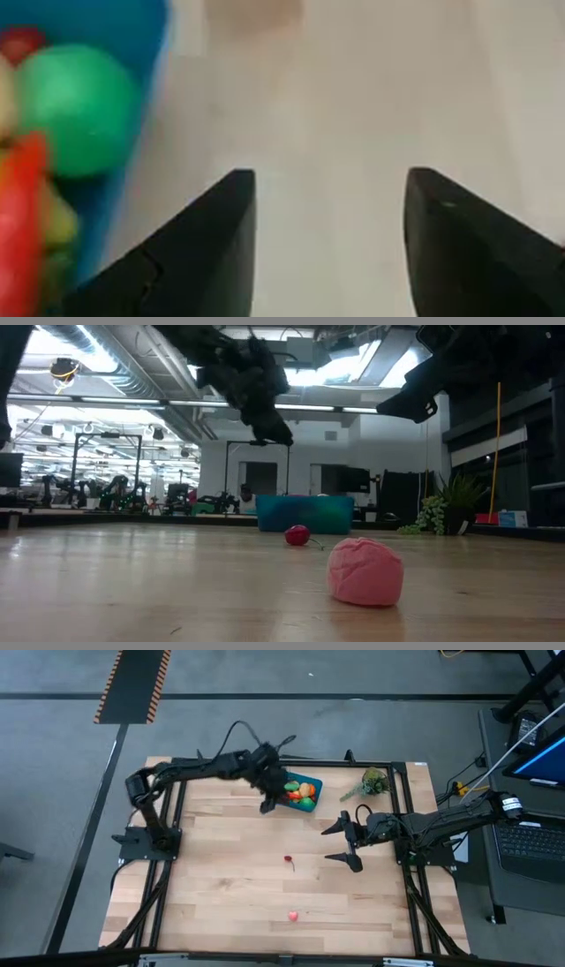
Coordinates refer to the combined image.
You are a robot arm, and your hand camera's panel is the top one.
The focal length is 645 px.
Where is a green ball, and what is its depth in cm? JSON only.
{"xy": [80, 107], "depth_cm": 22.5}
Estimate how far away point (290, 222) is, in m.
0.267
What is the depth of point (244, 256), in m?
0.088
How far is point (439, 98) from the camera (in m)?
0.306
